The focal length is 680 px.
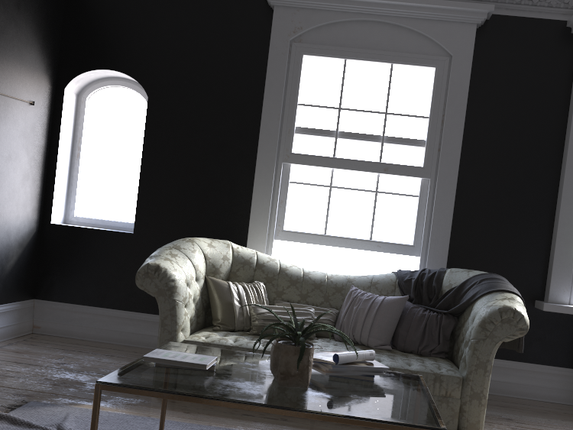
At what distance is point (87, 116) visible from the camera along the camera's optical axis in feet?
23.0

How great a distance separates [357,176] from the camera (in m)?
6.32

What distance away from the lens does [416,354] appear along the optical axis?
509 centimetres

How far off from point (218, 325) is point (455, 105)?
2906 mm

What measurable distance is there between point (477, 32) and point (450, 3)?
419 millimetres

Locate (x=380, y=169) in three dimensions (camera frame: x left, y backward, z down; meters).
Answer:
(-0.86, -6.22, -0.42)

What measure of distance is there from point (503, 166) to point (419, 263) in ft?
3.89

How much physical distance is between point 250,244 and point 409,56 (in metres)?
2.24

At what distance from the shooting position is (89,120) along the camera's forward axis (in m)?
7.01

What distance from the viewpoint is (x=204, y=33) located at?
656 centimetres

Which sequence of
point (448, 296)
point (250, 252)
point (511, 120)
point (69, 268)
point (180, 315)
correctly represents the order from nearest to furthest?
point (180, 315) → point (448, 296) → point (250, 252) → point (511, 120) → point (69, 268)

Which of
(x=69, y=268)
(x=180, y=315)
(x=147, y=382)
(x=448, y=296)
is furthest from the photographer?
(x=69, y=268)

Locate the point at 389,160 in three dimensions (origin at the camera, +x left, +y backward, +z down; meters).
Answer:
(-0.94, -6.24, -0.50)

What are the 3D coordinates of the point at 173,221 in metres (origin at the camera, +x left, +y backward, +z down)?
(1.08, -6.53, 0.06)

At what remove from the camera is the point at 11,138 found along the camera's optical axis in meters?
5.98

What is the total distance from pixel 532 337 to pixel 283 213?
8.44 ft

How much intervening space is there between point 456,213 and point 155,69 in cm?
315

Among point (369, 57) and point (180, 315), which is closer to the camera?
point (180, 315)

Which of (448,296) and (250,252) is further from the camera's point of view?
(250,252)

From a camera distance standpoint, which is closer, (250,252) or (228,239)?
(250,252)

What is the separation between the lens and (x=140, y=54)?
6.62 metres

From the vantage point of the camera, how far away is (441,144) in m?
6.14

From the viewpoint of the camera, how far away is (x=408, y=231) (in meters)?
6.25
